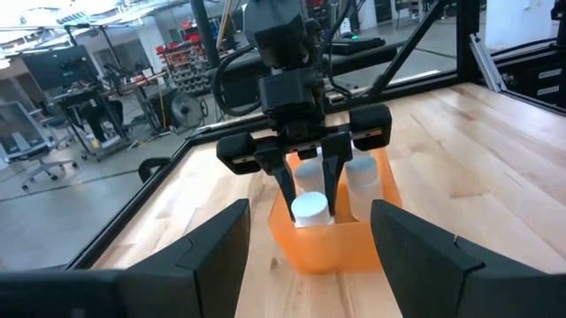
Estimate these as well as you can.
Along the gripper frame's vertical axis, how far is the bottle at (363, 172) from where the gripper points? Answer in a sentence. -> The up/down move of the end effector in its own frame that lines it up with the bottle at (363, 172) is 6.5 centimetres down.
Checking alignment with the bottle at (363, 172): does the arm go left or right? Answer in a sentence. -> The side of the gripper that the bottle at (363, 172) is on is the right.
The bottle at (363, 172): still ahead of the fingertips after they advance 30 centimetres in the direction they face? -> No.
